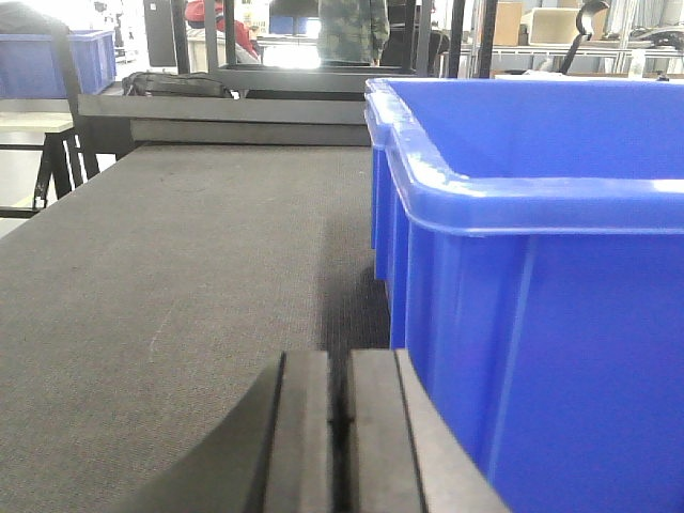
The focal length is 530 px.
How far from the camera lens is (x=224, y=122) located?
39.17 inches

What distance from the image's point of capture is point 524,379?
0.215 meters

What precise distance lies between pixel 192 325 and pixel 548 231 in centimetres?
30.5

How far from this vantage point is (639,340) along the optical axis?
20.8 centimetres

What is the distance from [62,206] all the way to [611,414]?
2.186 ft

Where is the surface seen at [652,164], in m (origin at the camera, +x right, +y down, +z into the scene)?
(0.304, -0.065, 0.502)

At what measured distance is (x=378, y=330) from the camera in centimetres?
40.5

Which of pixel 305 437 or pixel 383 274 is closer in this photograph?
pixel 305 437

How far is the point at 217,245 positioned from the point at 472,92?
0.300 meters

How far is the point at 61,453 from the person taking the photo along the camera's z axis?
0.962 ft

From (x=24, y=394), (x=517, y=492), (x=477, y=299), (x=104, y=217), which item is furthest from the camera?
(x=104, y=217)

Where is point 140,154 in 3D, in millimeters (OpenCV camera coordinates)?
(-339, -141, 951)

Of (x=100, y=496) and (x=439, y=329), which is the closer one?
(x=439, y=329)

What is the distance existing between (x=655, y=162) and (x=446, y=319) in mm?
407

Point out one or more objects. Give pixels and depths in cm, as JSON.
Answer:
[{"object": "bin", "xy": [534, 278], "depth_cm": 19.5}]

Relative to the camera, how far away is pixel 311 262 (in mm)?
522

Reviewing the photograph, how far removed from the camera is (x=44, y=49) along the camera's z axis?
1656mm

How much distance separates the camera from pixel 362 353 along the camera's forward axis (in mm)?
101
